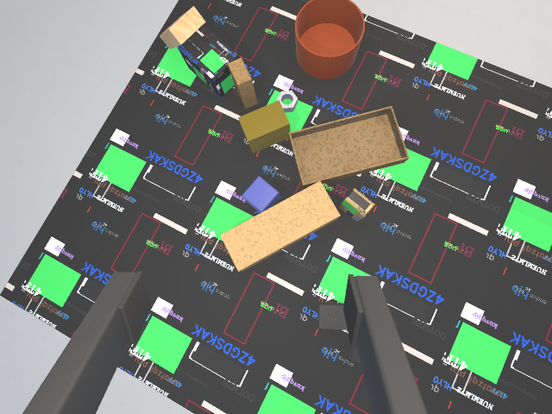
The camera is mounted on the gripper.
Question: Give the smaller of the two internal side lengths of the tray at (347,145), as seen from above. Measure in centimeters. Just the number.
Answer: 7.0

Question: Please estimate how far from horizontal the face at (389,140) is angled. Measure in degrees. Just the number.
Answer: 1

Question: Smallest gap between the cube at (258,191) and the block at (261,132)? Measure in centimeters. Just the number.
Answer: 4.3

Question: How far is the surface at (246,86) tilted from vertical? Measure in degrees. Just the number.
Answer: 1

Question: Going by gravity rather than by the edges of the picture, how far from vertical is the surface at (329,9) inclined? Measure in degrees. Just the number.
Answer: 2

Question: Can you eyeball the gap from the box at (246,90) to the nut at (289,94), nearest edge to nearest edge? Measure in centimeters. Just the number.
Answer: 2.8

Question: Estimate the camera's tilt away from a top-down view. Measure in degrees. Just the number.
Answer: 10

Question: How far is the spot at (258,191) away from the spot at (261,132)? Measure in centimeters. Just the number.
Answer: 7.5

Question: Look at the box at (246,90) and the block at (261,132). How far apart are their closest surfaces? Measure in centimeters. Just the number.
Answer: 3.0

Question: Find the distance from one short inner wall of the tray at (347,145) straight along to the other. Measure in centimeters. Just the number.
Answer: 13.7

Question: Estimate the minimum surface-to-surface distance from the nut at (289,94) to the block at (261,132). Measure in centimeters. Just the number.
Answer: 0.6

